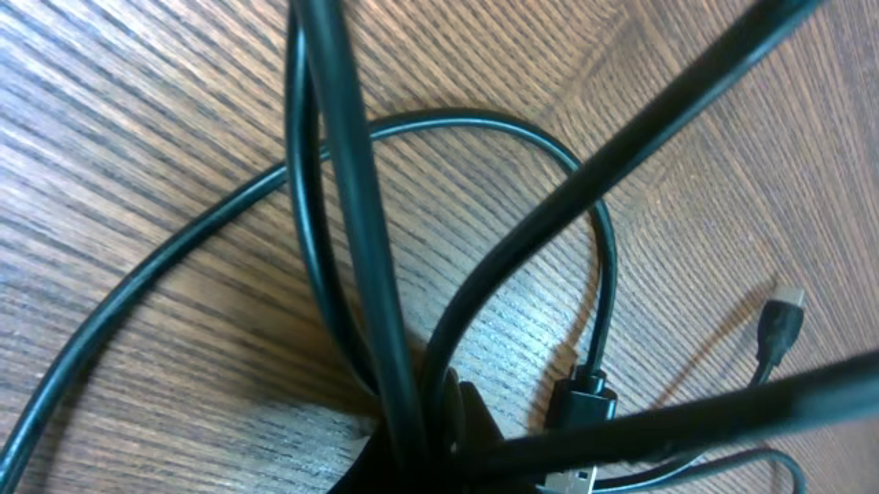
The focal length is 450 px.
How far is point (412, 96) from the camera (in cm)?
7.9
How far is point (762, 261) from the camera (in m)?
0.145
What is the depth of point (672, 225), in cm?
12.0
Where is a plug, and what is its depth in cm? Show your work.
Position in the image: (783, 314)
Edge pixels: (765, 366), (792, 288)
Apparent size = √((792 − 765)² + (366 − 288)²) = 83 px
Actual size ≈ 3.0 cm
Depth = focal length × actual size / apparent size = 450 × 3.0 / 83 = 16.3 cm
